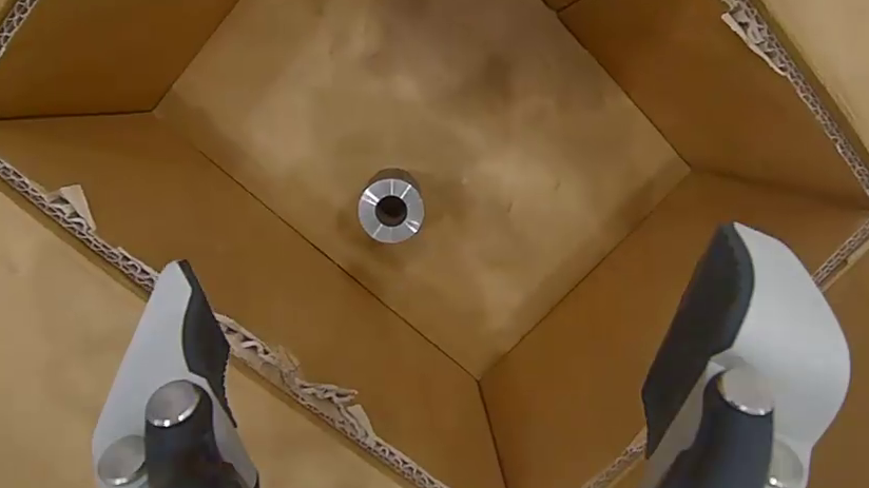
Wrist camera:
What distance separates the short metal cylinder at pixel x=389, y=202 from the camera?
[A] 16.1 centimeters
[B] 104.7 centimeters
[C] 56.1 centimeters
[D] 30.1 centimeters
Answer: [D]
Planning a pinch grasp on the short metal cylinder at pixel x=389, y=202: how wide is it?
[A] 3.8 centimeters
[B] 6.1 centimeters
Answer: [A]
